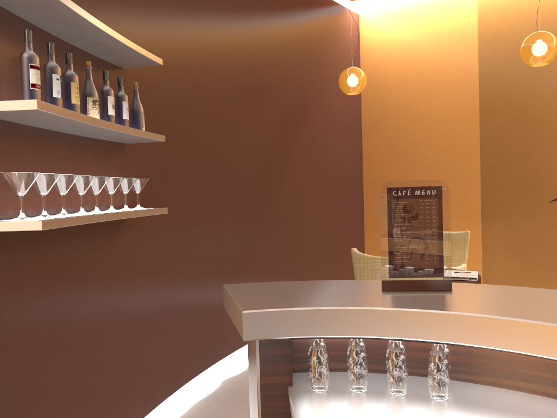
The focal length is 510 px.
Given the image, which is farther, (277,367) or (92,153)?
(92,153)

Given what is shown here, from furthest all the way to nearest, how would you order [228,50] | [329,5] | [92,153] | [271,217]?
[329,5] → [271,217] → [228,50] → [92,153]

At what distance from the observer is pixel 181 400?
370cm

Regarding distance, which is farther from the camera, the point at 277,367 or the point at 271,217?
the point at 271,217

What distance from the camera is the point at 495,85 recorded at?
583 centimetres

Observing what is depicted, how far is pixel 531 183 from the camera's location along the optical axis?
5.66 m

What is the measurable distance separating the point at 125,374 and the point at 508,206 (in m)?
4.60

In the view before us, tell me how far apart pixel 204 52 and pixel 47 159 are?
2.10 m

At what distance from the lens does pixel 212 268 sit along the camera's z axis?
4157mm

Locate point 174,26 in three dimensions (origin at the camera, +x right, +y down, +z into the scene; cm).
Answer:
(-75, -131, 367)

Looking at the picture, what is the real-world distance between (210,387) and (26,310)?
2121 mm

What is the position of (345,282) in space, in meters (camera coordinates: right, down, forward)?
(0.28, 0.31, 2.15)

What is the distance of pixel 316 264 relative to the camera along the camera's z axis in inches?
232

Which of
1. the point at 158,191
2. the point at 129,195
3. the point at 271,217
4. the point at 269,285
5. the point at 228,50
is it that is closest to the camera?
the point at 269,285

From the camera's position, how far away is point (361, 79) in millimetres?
5336

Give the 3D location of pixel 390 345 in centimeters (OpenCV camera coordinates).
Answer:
(38, 47, 176)

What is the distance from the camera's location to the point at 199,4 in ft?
13.2

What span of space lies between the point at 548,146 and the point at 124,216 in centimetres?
481

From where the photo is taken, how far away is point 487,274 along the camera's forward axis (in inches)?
236

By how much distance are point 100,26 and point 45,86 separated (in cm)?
42

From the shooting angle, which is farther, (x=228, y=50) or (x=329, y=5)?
(x=329, y=5)

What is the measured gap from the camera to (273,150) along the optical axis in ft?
16.9

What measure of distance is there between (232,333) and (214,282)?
0.56 meters
